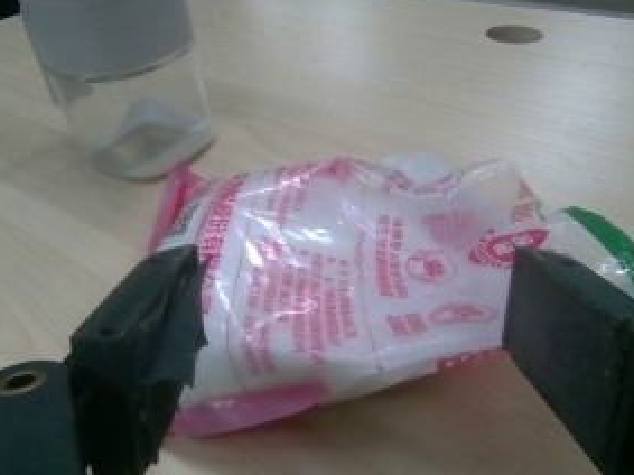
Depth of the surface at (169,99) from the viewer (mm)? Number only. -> 282
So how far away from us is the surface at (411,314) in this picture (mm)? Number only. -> 152
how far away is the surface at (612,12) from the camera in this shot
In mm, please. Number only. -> 1428
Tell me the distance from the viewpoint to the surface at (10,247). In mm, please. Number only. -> 255
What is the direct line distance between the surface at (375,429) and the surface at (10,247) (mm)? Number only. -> 212
